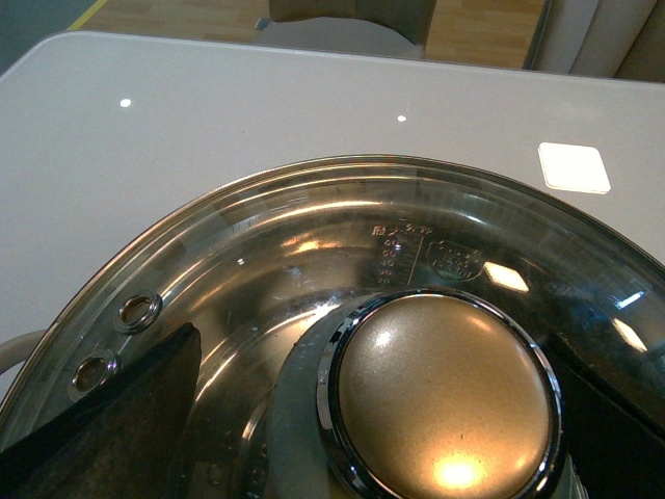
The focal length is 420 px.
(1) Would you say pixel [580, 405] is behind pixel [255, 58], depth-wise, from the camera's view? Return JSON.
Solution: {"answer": false}
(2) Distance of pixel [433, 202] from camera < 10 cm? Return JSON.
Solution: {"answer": false}
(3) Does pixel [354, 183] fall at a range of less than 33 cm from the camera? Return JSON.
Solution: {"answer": true}
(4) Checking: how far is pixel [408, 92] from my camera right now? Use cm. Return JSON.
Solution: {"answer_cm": 46.5}
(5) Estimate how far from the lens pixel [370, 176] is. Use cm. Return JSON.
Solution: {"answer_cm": 17.3}
